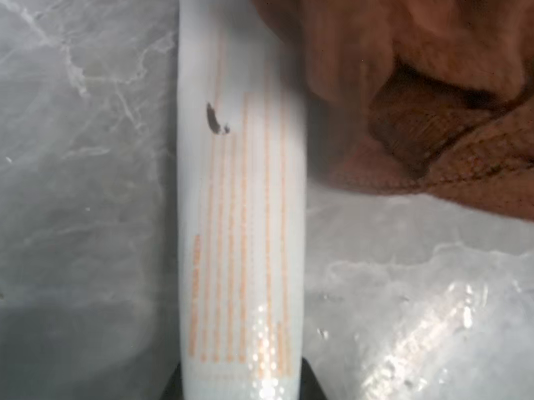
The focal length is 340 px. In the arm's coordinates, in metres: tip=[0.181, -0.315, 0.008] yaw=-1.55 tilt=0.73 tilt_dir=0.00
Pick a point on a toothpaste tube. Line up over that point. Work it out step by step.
Toothpaste tube: at (240, 221)
Going straight down, the gripper lands at: (251, 374)
Offset right in the image ≈ -0.003 m
Offset up in the image ≈ 0.038 m
Image right, in the arm's axes = (cos(yaw), sin(yaw)) = (cos(-1.55), sin(-1.55)) = (0.021, -1.000)
Image up, in the arm's axes = (-sin(yaw), cos(yaw)) = (1.000, 0.021)
Move = offset right * image right + offset up * image up = -0.003 * (0.021, -1.000) + 0.038 * (1.000, 0.021) = (0.038, 0.004) m
Target = tip + move = (0.181, -0.315) + (0.038, 0.004) = (0.219, -0.311) m
Length of the move = sqrt(0.038^2 + 0.004^2) = 0.038 m
Already lined up (within 0.02 m)? 0.038 >= 0.02, so no
